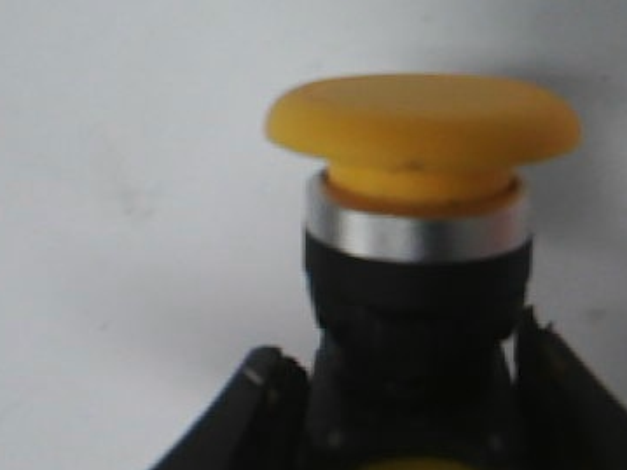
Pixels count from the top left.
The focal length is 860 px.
Give me the range from the camera to point (48, 411). Use mm. A rough figure will do. Answer: about 203 mm
For this image, determine the depth of point (213, 110). Use mm. A rough figure will do. Answer: about 175 mm
What depth does the camera see point (371, 290) at (mm)? A rough figure will do. Answer: about 97 mm
Depth reading at point (479, 261) (mm)? A rough figure will do. Answer: about 96 mm
distance from point (49, 250) to point (213, 110) (mm)? A rough figure will do. Answer: about 49 mm
Camera-to-point (170, 79) range (mm)? A rough figure will do. Answer: about 176 mm
